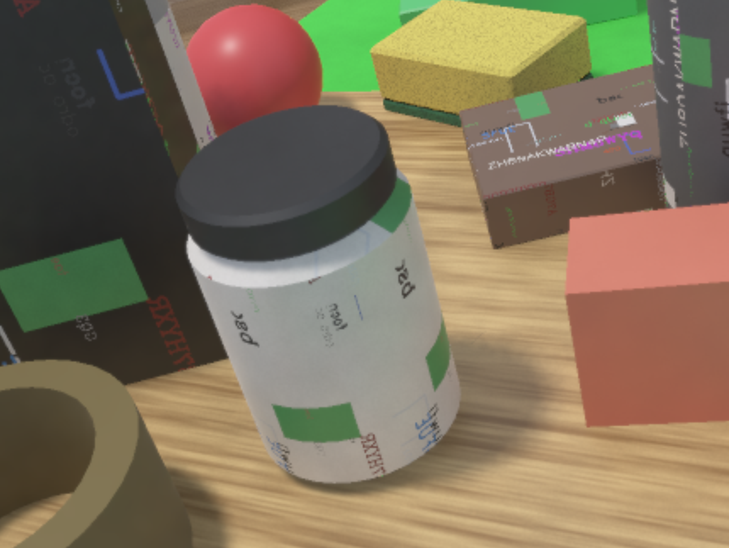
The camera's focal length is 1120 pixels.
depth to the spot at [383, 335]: 0.315 m
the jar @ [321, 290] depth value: 0.300 m
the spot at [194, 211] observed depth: 0.302 m
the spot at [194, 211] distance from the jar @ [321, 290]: 0.040 m
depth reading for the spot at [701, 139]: 0.347 m
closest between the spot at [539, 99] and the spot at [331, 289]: The spot at [331, 289]
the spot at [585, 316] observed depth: 0.319 m
